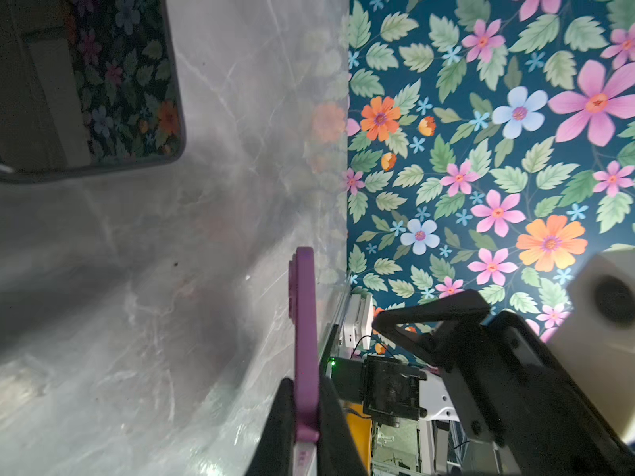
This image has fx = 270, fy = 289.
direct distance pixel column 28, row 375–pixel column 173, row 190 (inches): 3.2
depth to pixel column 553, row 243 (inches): 23.3
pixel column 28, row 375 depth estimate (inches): 3.1
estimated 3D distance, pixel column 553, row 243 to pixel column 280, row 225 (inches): 25.2
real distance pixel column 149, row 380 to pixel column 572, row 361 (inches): 8.3
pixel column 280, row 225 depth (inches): 10.2
